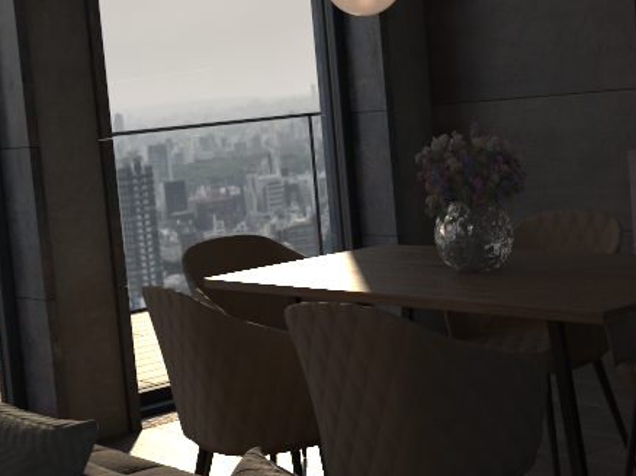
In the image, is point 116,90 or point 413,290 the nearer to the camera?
point 413,290

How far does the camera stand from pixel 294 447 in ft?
10.9

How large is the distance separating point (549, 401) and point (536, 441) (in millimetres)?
1024

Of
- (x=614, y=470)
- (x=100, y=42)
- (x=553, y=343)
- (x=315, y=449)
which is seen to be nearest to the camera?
(x=553, y=343)

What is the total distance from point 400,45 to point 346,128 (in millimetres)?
474

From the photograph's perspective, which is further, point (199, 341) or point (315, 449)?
point (315, 449)

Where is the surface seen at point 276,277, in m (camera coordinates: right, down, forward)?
(-0.12, 0.12, 3.79)

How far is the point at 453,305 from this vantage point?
3.14m

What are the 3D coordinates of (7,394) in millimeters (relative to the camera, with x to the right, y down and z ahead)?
(-1266, 638, 5164)

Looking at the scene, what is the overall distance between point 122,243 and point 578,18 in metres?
2.19

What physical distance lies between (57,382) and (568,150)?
246cm

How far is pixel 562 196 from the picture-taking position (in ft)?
19.1

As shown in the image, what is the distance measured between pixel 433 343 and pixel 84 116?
2.72 meters

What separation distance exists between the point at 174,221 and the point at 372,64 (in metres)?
1.25

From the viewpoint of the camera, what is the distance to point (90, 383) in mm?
5113

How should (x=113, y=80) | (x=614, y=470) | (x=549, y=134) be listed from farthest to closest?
1. (x=549, y=134)
2. (x=113, y=80)
3. (x=614, y=470)

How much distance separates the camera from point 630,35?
5445 millimetres

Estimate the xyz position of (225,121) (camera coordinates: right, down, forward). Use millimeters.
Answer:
(-424, -535, 5858)

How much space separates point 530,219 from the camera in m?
4.45

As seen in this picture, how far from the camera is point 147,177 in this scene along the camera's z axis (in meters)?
5.59

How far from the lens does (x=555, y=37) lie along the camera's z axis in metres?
5.73

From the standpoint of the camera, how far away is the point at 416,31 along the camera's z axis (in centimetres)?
627

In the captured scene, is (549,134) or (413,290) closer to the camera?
(413,290)
